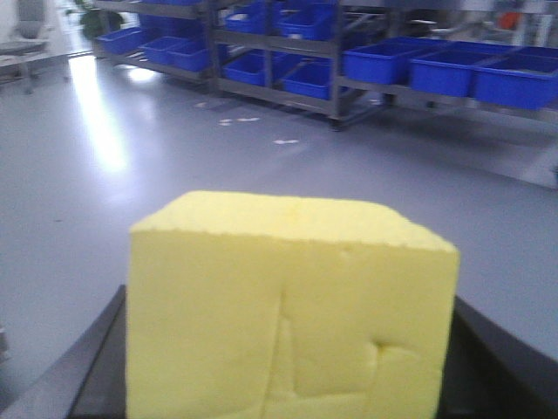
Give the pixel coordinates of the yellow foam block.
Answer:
(292, 296)
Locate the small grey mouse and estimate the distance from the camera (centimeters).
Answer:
no small grey mouse in this image
